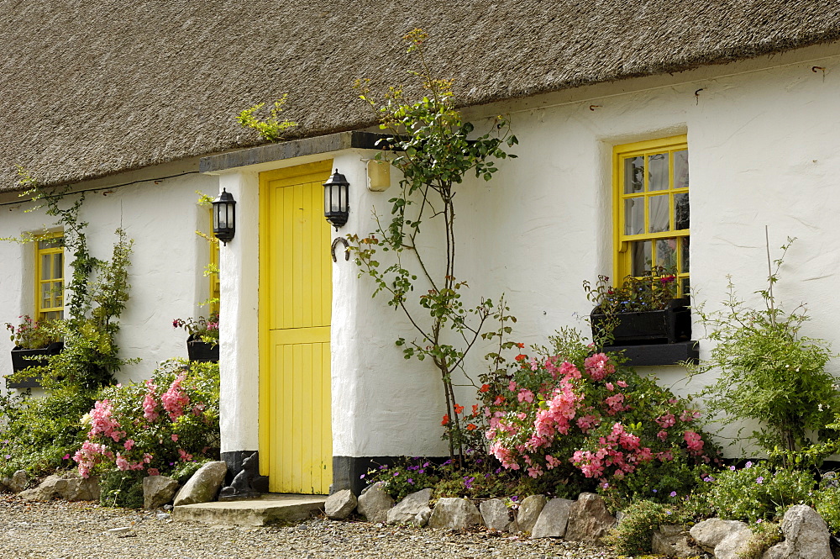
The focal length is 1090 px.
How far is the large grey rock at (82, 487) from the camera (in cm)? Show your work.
Endpoints: (65, 489), (100, 488)
Real size ≈ 28.4 cm
Size in the image = √((100 − 65)² + (489 − 488)²) = 35 px
Depth = focal length × real size / size in the image = 1090 × 28.4 / 35 = 884.5 cm
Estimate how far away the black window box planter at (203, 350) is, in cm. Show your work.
Endpoints: (187, 349), (219, 349)
Real size ≈ 26.6 cm
Size in the image = 219 − 187 = 32 px
Depth = focal length × real size / size in the image = 1090 × 26.6 / 32 = 906.1 cm
